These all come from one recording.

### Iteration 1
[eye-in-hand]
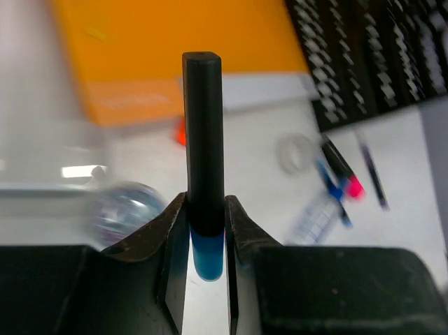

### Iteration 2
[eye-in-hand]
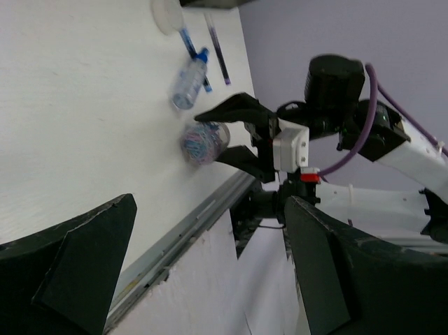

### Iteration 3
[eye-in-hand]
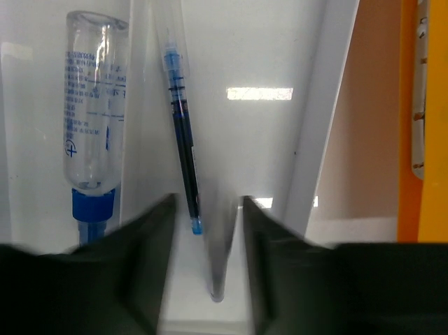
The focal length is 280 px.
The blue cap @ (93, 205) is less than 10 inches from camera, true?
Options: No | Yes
Yes
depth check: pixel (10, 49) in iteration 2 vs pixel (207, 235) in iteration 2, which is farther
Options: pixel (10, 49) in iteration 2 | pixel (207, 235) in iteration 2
pixel (207, 235) in iteration 2
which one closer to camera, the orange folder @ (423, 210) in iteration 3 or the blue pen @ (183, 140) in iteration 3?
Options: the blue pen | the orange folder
the orange folder
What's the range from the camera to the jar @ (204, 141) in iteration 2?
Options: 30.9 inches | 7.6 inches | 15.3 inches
15.3 inches
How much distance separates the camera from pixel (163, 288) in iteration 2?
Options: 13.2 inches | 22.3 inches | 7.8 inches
13.2 inches
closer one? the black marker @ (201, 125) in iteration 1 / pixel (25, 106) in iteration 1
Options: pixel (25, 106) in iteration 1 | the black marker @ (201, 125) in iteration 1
the black marker @ (201, 125) in iteration 1
